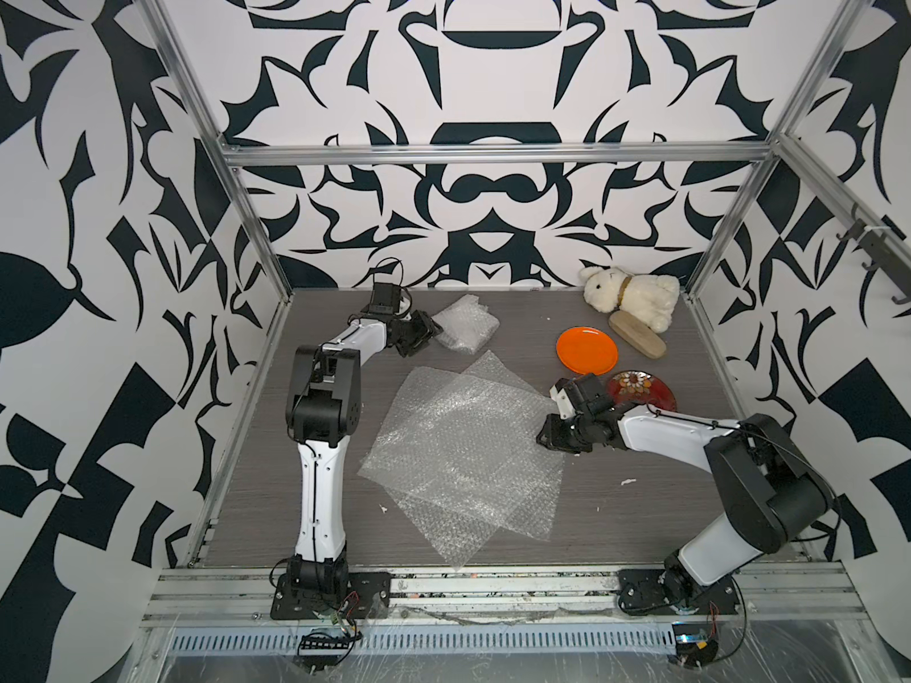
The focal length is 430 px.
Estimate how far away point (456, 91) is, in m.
0.859
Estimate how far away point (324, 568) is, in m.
0.647
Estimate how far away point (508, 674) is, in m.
0.690
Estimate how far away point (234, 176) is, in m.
0.970
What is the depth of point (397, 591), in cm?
76.8
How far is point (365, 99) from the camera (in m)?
0.868
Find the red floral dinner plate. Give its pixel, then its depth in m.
(629, 385), 1.030 m
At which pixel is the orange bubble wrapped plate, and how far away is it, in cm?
(587, 350), 108.8 cm
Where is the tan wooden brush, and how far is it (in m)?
(639, 335), 1.092 m
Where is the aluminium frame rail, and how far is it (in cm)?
(575, 148), 96.3 cm
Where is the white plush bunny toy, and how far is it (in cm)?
(650, 299), 109.3 cm
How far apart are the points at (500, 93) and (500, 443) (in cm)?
72.2
